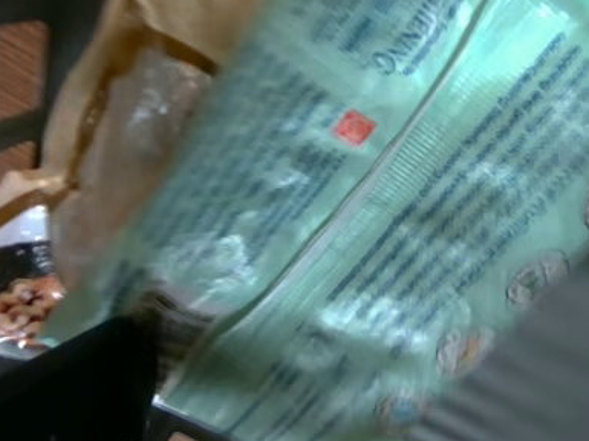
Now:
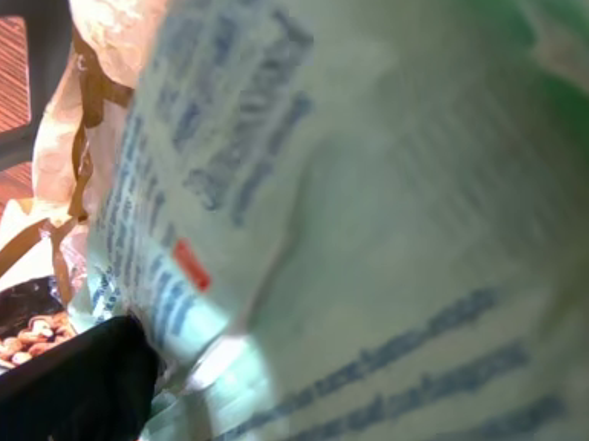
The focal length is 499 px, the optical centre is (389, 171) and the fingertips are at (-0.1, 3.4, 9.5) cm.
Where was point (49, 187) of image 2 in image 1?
[57, 154]
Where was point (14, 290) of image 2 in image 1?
out of view
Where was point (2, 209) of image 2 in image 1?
[0, 179]
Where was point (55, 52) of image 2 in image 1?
[61, 50]
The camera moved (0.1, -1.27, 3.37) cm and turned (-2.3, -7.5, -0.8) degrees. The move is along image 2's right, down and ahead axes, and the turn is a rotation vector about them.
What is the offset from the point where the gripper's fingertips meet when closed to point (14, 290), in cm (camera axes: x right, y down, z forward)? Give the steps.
In image 1: out of view, so can't triangulate
Depth: about 11.8 cm
Right of the camera = (x - centre x) * depth / focal length = (14 - 389) * 11.8 / 499 = -8.9 cm
Down from the camera = (y - centre y) * depth / focal length = (290 - 171) * 11.8 / 499 = 2.8 cm
Offset = (right, down, depth) - fingertips = (-8.9, 2.8, 11.8) - (-0.1, 3.4, 9.5) = (-8.8, -0.6, 2.3) cm
Between the fingers? no
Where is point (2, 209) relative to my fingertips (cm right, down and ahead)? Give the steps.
In image 1: (0, 179)
Lens distortion: small
With the camera's turn undone = (0, 179) rotated by (2.3, 7.5, 0.8) degrees = (96, 155)
Disparity in x = 96 - 2 = 94 px
Pixels from centre = 96 - 389 = -293 px
Depth = (focal length * move right - pixels from centre * move ahead) / disparity = (499 * 0.1 - (-293) * 3.37) / 94 = (49.9 - (-987.41)) / 94 = 1037.31 / 94 = 11.0 cm
Right of the camera = (x - centre x) * depth / focal length = (2 - 389) * 11.0 / 499 = -8.5 cm
Down from the camera = (y - centre y) * depth / focal length = (209 - 171) * 11.0 / 499 = 0.8 cm
Offset = (right, down, depth) - fingertips = (-8.5, 0.8, 11.0) - (-0.1, 3.4, 9.5) = (-8.4, -2.6, 1.5) cm
Between the fingers? no
